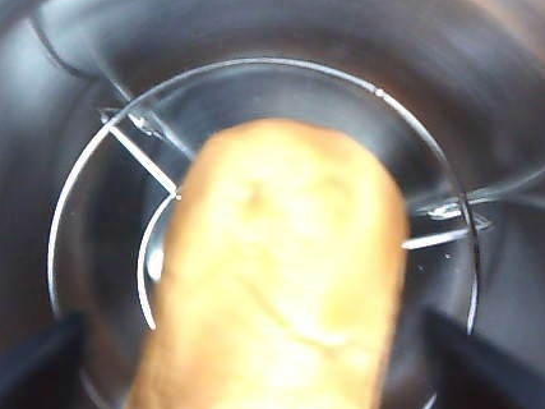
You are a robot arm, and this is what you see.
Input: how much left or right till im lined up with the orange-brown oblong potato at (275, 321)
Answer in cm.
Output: right by 0.3 centimetres
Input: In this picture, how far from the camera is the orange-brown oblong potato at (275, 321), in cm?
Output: roughly 10.2 centimetres
